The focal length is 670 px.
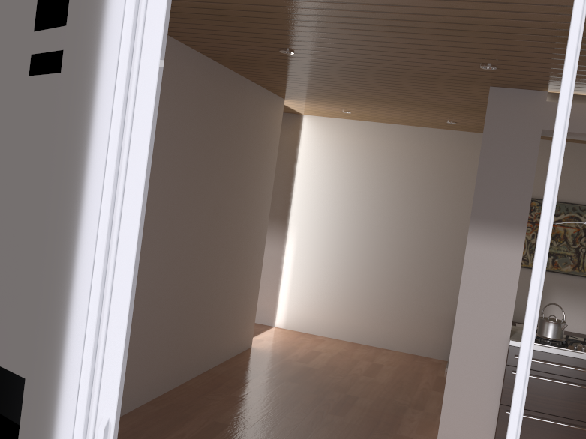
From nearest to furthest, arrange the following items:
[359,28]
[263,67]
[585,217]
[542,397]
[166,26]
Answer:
1. [166,26]
2. [359,28]
3. [542,397]
4. [263,67]
5. [585,217]

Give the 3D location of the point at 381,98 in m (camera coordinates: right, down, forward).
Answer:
(0.81, -1.11, 6.11)

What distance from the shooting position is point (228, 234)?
6158 mm

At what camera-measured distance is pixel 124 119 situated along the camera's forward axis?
6.01 ft

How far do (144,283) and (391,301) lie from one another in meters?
3.95

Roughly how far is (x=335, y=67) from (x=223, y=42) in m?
0.87

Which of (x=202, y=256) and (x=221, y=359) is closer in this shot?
(x=202, y=256)

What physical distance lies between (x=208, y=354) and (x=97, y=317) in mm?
4377

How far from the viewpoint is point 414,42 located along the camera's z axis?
383cm

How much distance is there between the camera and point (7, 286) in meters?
1.92

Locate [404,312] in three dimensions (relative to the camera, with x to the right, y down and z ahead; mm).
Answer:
(1332, 1111, 7946)

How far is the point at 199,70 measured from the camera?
5.14 m

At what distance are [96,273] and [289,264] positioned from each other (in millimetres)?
6563

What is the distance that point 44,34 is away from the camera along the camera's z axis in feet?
6.17

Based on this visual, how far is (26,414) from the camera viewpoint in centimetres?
191

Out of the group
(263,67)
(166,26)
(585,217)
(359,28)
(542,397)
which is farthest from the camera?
(585,217)

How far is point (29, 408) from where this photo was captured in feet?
6.24

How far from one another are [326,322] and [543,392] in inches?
151

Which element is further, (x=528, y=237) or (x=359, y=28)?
(x=528, y=237)

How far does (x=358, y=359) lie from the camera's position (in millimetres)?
7324

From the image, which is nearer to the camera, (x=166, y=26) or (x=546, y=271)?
(x=166, y=26)

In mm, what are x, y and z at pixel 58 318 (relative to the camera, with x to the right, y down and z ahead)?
(-658, 279, 1872)

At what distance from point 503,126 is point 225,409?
300cm
